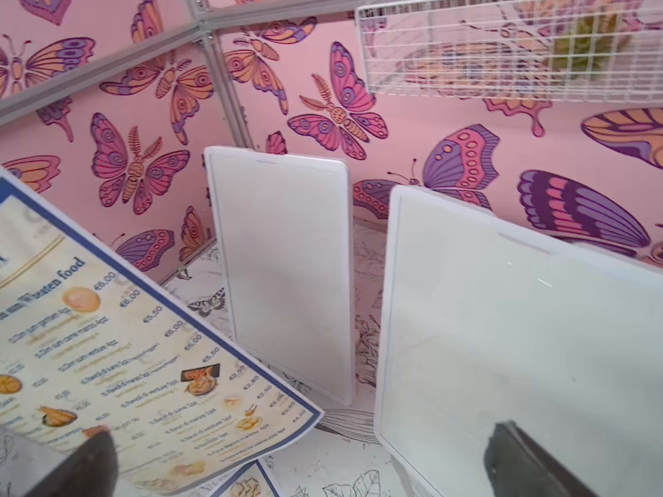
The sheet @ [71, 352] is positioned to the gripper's left.
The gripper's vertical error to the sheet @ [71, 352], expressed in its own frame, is 82 millimetres down.
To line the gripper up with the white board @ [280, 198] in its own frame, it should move 31 millimetres to the left and 83 millimetres down.
